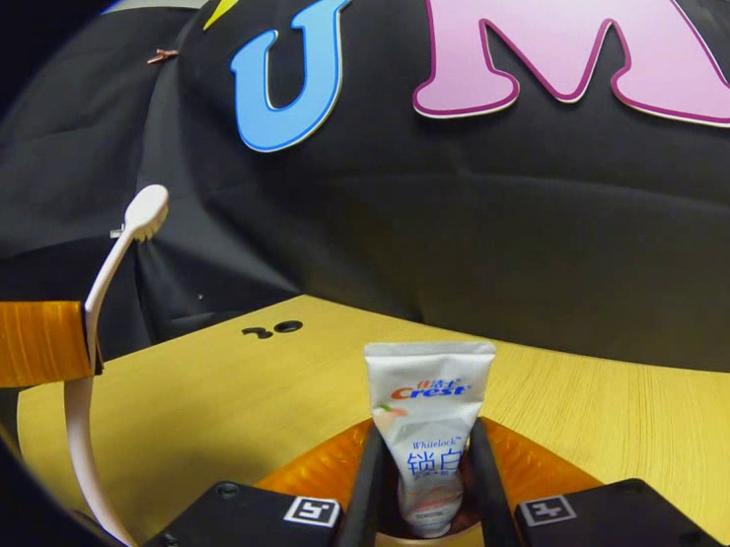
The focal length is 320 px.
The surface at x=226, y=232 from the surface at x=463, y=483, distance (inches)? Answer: ~28.4 in.
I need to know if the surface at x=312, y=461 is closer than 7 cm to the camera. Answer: No.
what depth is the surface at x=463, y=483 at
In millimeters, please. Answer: ~96 mm.
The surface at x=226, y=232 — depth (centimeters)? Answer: ~68.7 cm.
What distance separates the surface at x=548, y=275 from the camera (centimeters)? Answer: ~30.1 cm.
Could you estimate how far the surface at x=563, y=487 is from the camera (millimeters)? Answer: ~61 mm.
